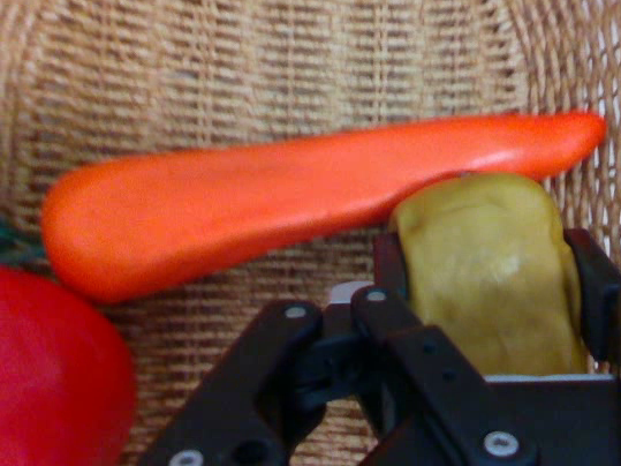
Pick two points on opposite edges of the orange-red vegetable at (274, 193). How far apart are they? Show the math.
Real size ≈ 16.9 cm
Edge pixels: (46, 247), (598, 117)
Apparent size = √((598 - 46)² + (247 - 117)²) = 567 px
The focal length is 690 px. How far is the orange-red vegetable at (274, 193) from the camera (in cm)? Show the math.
Depth = focal length · real size / apparent size = 690 · 16.9 / 567 = 20.6 cm
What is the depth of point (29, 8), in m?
0.235
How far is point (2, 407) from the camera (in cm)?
15.7
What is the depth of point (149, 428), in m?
0.222
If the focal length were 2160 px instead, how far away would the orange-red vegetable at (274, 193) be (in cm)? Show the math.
Depth = focal length · real size / apparent size = 2160 · 16.9 / 567 = 64.4 cm
